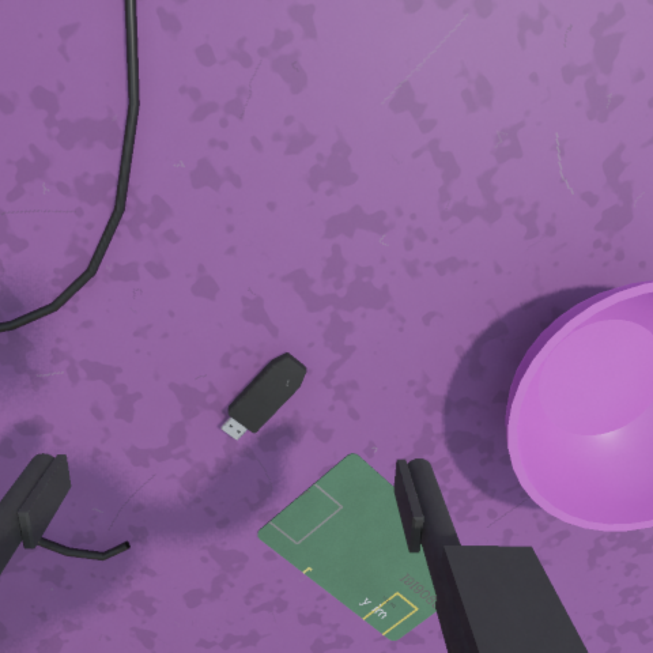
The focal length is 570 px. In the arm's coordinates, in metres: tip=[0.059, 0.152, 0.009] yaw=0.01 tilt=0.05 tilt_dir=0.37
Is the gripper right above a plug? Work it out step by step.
Plug: pixel (264, 395)
Where the gripper would land: (244, 360)
Offset right in the image ≈ 0.007 m
Offset up in the image ≈ -0.010 m
Image right, in the arm's axes = (cos(yaw), sin(yaw)) = (cos(0.01), sin(0.01)) = (1.000, 0.010)
Image up, in the arm's axes = (-sin(yaw), cos(yaw)) = (-0.010, 1.000)
Move = offset right · image right + offset up · image up = 0.007 · (1.000, 0.010) + (-0.010) · (-0.010, 1.000) = (0.007, -0.010) m
Target = tip + move = (0.059, 0.152) + (0.007, -0.010) = (0.066, 0.142) m
Length of the move = √(0.007² + (-0.010)²) = 0.012 m
Lined up (within 0.02 m)? 0.012 < 0.02, so yes
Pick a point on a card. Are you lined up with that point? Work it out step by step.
Card: pixel (355, 547)
Where the gripper would land: (244, 360)
Offset right in the image ≈ 0.044 m
Offset up in the image ≈ -0.082 m
Image right, in the arm's axes = (cos(yaw), sin(yaw)) = (cos(0.01), sin(0.01)) = (1.000, 0.010)
Image up, in the arm's axes = (-sin(yaw), cos(yaw)) = (-0.010, 1.000)
Move = offset right · image right + offset up · image up = 0.044 · (1.000, 0.010) + (-0.082) · (-0.010, 1.000) = (0.045, -0.082) m
Target = tip + move = (0.059, 0.152) + (0.045, -0.082) = (0.104, 0.070) m
Length of the move = √(0.045² + (-0.082)²) = 0.094 m
Lined up (within 0.02 m)? 0.094 ≥ 0.02, so no
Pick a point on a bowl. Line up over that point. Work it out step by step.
Bowl: pixel (630, 406)
Where the gripper would land: (244, 360)
Offset right in the image ≈ 0.144 m
Offset up in the image ≈ -0.017 m
Image right, in the arm's axes = (cos(yaw), sin(yaw)) = (cos(0.01), sin(0.01)) = (1.000, 0.010)
Image up, in the arm's axes = (-sin(yaw), cos(yaw)) = (-0.010, 1.000)
Move = offset right · image right + offset up · image up = 0.144 · (1.000, 0.010) + (-0.017) · (-0.010, 1.000) = (0.144, -0.016) m
Target = tip + move = (0.059, 0.152) + (0.144, -0.016) = (0.203, 0.136) m
Length of the move = √(0.144² + (-0.016)²) = 0.145 m
Already lined up (within 0.02 m)? 0.145 ≥ 0.02, so no
